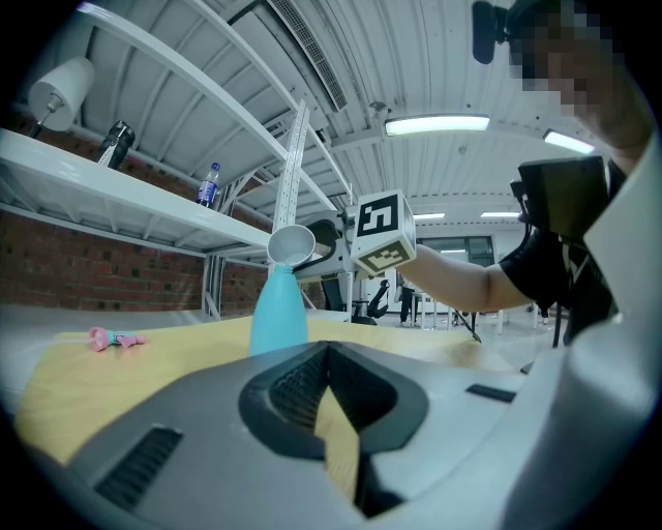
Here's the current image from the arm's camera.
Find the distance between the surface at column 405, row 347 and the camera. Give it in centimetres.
The surface at column 405, row 347 sits about 27.0 cm away.

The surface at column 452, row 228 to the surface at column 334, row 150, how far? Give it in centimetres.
approx 474.6 cm

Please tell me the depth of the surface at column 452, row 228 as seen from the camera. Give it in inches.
172.5 in or so.

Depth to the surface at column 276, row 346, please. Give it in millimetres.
167 mm.

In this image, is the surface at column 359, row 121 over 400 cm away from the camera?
no

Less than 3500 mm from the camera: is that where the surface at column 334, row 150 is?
yes

